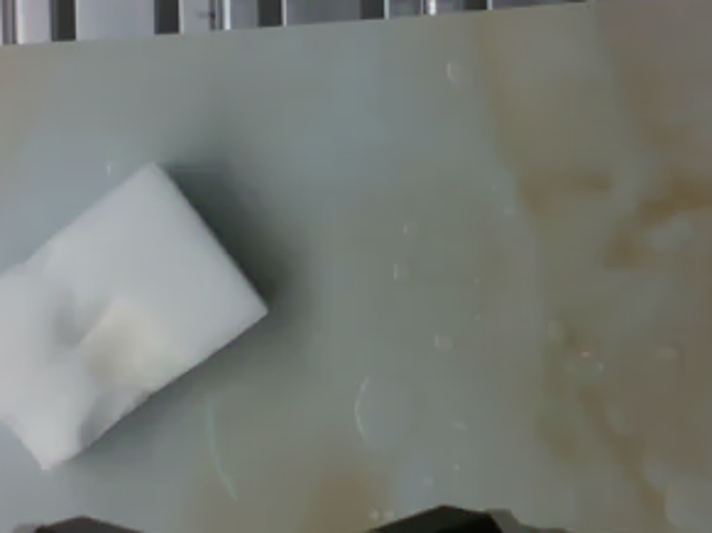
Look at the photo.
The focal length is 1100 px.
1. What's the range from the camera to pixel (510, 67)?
Pixel (510, 67) sits about 43 centimeters away.
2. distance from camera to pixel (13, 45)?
It's about 41 centimeters away.
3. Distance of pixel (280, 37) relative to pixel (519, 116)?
It's about 10 centimeters.
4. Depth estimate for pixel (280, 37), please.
42 centimeters from the camera.
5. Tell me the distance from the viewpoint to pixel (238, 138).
Approximately 42 centimeters.
